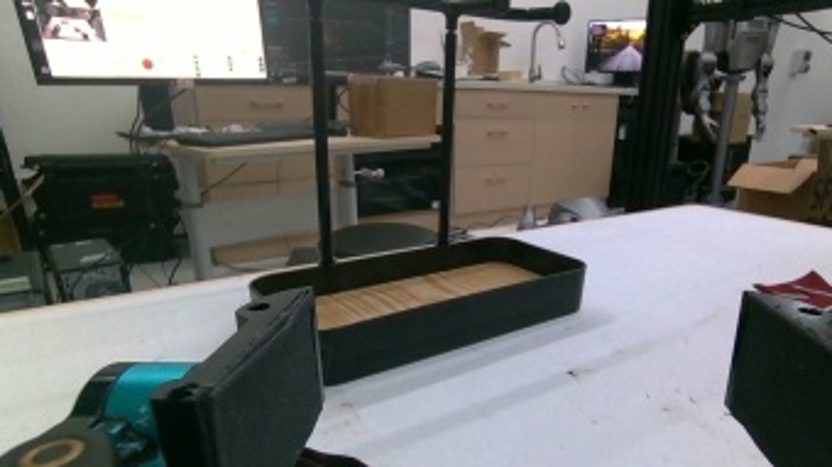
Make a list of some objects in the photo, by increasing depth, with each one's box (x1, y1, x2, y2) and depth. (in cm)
1. black tray: [250, 237, 585, 384]; 33.3 cm
2. computer monitor: [15, 0, 267, 86]; 133.1 cm
3. cardboard box: [347, 76, 438, 137]; 161.6 cm
4. computer monitor: [262, 0, 411, 81]; 184.6 cm
5. wooden cabinet: [174, 86, 313, 127]; 218.5 cm
6. black storage case: [24, 154, 179, 264]; 237.1 cm
7. wooden cabinet: [453, 88, 619, 218]; 321.1 cm
8. humanoid robot: [680, 17, 778, 203]; 326.2 cm
9. computer monitor: [585, 20, 646, 83]; 357.8 cm
10. cardboard box: [693, 93, 754, 144]; 359.3 cm

